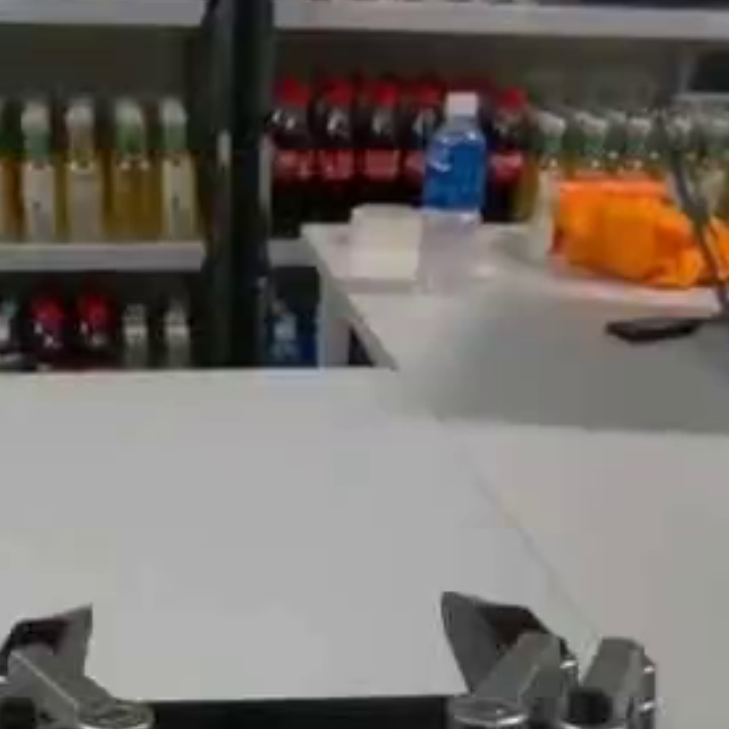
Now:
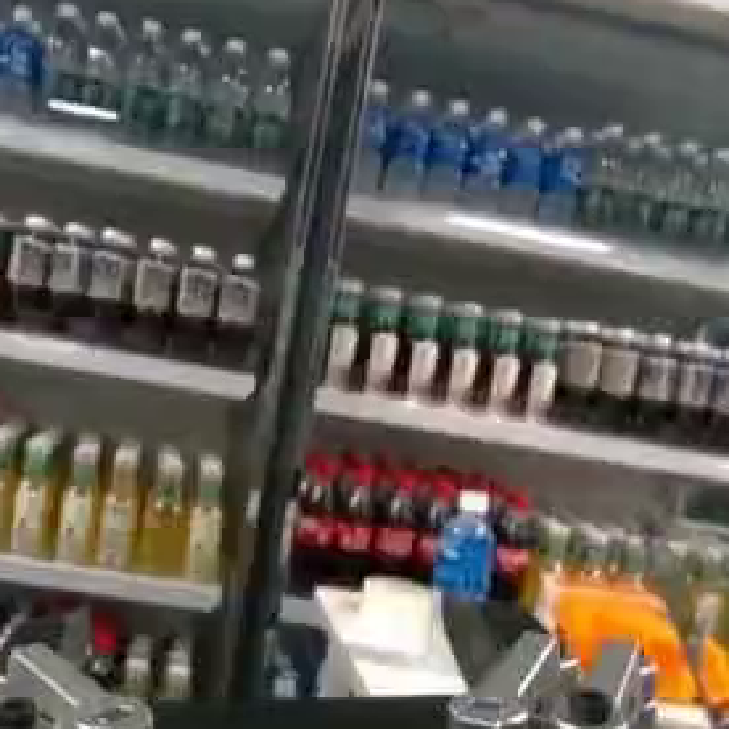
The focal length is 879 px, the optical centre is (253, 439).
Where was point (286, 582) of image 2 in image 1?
[270, 226]
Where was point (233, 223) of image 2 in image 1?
out of view
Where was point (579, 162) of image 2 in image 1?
out of view
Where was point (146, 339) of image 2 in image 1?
out of view
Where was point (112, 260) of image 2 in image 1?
out of view
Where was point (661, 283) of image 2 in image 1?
out of view
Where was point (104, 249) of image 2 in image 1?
out of view
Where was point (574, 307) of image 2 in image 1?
out of view
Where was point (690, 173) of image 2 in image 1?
out of view
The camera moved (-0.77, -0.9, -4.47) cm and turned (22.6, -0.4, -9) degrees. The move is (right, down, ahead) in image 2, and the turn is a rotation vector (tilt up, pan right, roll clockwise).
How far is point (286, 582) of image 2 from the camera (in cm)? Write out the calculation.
In image 1: (270, 226)
Lens distortion: small
With the camera's turn undone = (270, 226) rotated by (-22.6, 0.4, 9) degrees = (281, 582)
Parallax in x = 281 − 286 = -5 px, too small to triangulate
Depth by eye ≈ 141.7 cm
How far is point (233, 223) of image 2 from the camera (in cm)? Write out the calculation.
In image 1: out of view, so can't triangulate
Depth by eye ≈ 169.8 cm
